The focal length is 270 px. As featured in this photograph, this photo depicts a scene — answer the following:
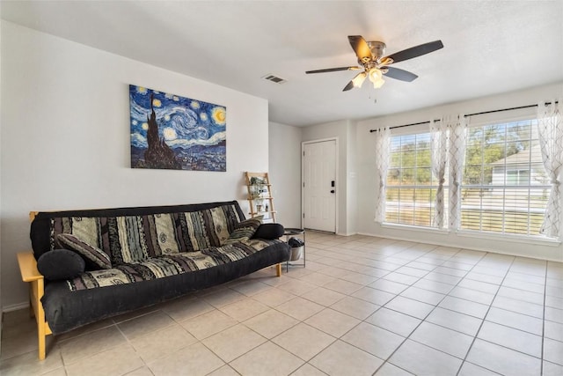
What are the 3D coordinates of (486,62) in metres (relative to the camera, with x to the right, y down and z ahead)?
(2.23, -1.35, 2.97)

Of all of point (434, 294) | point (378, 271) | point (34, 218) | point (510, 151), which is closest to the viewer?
point (34, 218)

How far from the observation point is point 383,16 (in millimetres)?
2146

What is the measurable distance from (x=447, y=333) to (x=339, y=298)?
2.90 feet

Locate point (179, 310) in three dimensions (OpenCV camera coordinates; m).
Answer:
(-0.89, 1.06, 2.37)

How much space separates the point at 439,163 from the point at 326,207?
2313mm

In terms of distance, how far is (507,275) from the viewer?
3.20m

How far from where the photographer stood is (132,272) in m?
2.06

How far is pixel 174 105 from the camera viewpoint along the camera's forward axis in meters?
3.24

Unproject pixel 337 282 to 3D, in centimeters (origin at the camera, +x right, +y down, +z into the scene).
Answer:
(61, 103, 300)

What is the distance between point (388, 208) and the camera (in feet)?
17.9

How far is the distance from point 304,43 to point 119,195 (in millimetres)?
2402

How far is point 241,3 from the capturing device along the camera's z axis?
2002 mm

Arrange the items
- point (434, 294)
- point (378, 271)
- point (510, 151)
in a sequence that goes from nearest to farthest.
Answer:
point (434, 294)
point (378, 271)
point (510, 151)

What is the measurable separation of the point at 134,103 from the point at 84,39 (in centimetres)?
66

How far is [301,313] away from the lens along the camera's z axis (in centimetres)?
229

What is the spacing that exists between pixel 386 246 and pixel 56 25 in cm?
495

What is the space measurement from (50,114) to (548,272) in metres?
5.58

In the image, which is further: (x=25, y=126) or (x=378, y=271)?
(x=378, y=271)

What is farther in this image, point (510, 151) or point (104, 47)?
point (510, 151)

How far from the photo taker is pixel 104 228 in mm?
2459

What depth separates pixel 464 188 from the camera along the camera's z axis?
4500mm

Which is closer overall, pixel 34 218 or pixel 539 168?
pixel 34 218
